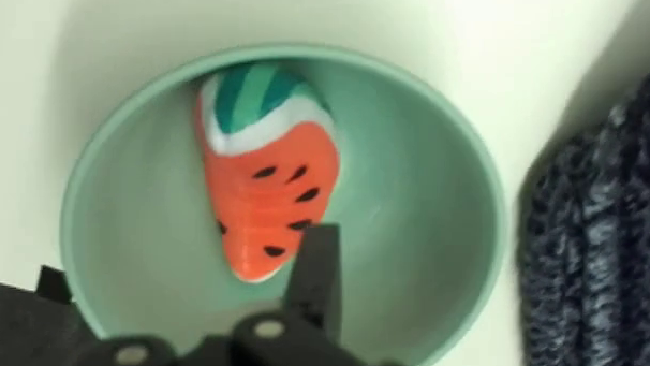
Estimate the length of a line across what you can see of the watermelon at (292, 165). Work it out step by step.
True size ≈ 5.7 cm
Endpoints: (205, 182), (340, 156)
Apparent size = √((340 − 205)² + (182 − 156)²) = 137 px
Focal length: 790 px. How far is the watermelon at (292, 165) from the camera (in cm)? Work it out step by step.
Distance = focal length × true size / apparent size = 790 × 5.7 / 137 = 32.9 cm
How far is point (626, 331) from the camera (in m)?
0.406
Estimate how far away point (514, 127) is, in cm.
39.2
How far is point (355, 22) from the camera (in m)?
0.356
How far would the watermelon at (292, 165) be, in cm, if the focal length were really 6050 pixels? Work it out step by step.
Distance = focal length × true size / apparent size = 6050 × 5.7 / 137 = 251.7 cm
